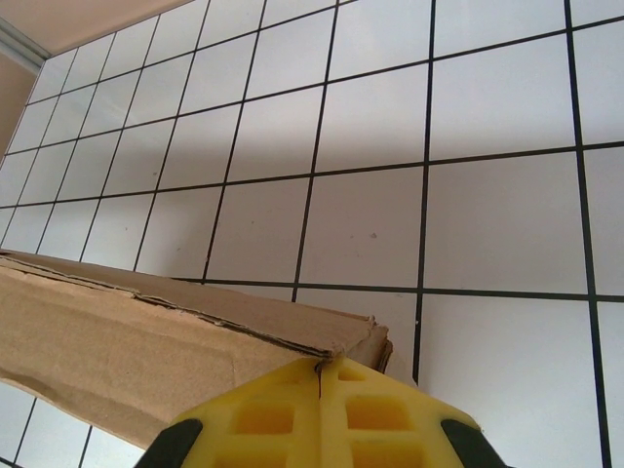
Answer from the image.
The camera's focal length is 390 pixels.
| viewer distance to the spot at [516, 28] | 0.302 meters |
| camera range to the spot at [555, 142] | 0.261 meters |
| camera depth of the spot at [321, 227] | 0.322 meters |
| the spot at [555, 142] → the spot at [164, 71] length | 0.467 meters |
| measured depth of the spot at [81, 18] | 0.647 meters |
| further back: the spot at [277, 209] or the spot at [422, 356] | the spot at [277, 209] |
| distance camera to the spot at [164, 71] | 0.510 meters |
